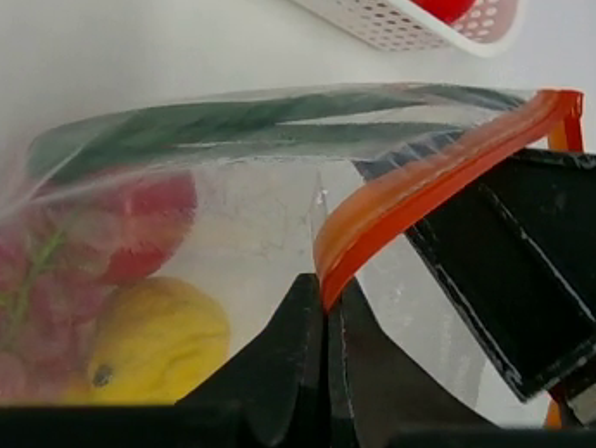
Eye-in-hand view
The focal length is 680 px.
Q: Compare the depth of the spot at [337, 2] and the spot at [562, 154]; which is closer to the camera?
A: The spot at [562, 154].
Q: Work out how far the spot at [344, 260] is from the camera's viewpoint.
A: 12.4 centimeters.
Q: What is the distance between the camera and the spot at [413, 384]?
A: 8.6 centimeters.
Q: Estimate the distance between the camera and the spot at [178, 243].
A: 33.0 centimeters.
